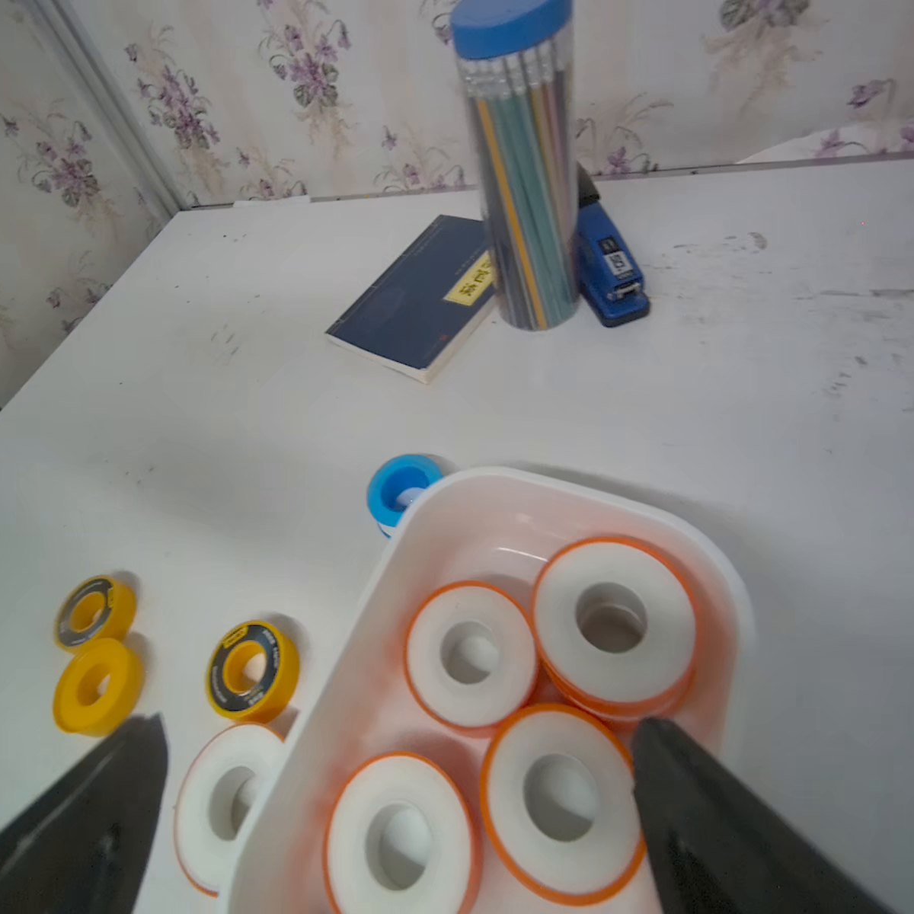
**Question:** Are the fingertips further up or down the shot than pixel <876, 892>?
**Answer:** Up

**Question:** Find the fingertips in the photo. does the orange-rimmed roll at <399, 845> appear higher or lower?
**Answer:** Lower

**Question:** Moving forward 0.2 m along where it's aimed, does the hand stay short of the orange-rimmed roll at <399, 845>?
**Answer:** No

